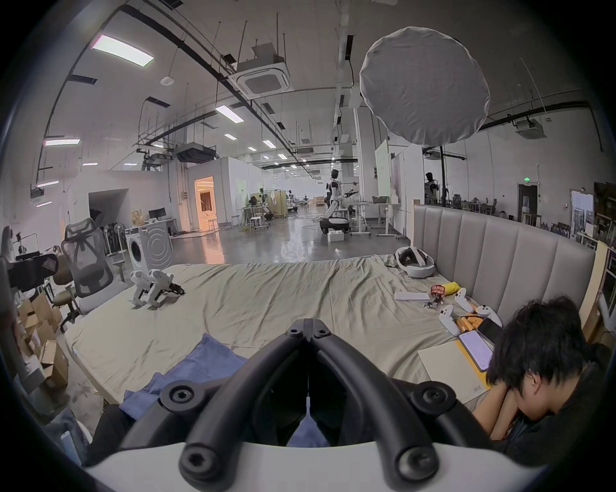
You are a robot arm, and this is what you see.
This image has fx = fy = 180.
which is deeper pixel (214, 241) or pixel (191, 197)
pixel (191, 197)
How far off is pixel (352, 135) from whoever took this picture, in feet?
approximately 21.1 feet
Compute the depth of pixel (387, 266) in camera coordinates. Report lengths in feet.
approximately 3.3 feet
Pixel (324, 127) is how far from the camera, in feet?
approximately 22.9 feet
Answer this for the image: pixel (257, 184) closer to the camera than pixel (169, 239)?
no
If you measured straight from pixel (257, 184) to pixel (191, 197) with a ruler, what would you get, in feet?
approximately 10.0 feet
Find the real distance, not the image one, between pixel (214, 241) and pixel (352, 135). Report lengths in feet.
approximately 21.2 feet
